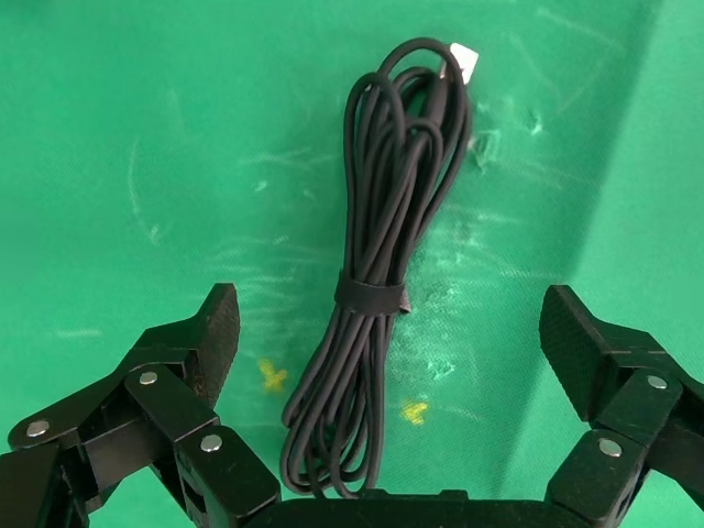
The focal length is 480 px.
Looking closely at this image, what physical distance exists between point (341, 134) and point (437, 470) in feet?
0.51

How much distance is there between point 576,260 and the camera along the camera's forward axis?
198 mm

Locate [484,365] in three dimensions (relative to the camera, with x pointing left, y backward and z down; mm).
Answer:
(-58, -208, 45)

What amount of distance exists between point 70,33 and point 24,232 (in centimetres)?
8.1

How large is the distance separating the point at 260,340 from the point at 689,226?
7.36 inches

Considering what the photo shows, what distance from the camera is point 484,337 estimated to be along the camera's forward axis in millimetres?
206

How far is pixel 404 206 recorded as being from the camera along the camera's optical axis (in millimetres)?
173

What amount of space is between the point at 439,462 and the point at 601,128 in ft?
0.53

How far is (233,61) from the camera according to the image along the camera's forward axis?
186mm

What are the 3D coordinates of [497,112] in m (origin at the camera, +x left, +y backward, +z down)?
(-0.057, -0.187, -0.059)

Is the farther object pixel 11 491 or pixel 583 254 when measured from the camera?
pixel 583 254

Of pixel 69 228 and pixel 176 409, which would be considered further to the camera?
pixel 69 228

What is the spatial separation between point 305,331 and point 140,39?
132 mm

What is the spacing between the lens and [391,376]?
0.21m

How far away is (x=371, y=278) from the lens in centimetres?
18.0

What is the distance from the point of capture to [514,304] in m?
0.20

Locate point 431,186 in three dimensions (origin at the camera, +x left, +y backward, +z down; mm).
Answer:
(-30, -178, -29)

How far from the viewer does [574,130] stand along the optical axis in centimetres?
18.7

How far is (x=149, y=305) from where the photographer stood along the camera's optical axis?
0.675ft

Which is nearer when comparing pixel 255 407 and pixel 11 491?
pixel 11 491

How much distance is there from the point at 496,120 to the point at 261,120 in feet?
0.30
